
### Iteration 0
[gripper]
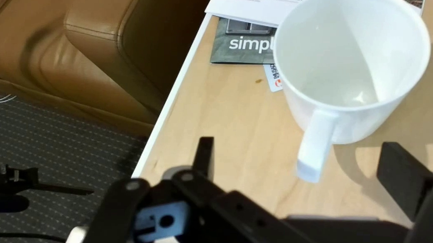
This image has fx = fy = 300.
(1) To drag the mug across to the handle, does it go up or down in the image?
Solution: Down.

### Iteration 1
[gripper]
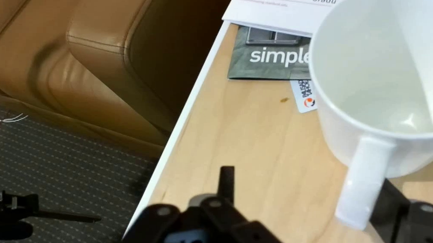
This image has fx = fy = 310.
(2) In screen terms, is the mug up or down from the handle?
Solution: Up.
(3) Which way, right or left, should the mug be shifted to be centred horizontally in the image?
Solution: Left.
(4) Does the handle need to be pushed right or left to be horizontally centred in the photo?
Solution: Left.
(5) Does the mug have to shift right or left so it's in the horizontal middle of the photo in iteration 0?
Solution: Left.
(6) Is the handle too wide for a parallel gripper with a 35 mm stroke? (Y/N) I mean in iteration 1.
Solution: N.
